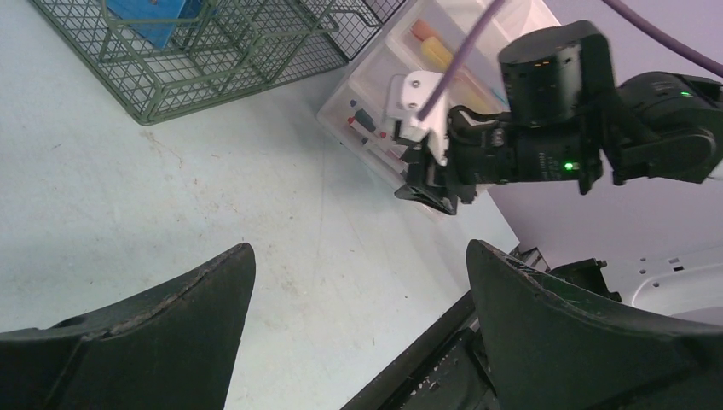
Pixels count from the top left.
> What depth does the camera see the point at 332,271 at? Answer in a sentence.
Relative to the camera, the point at 332,271 sits at a depth of 35.9 cm.
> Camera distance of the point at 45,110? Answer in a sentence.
The scene depth at the point at 45,110 is 25.7 cm.
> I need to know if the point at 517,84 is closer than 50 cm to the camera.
Yes.
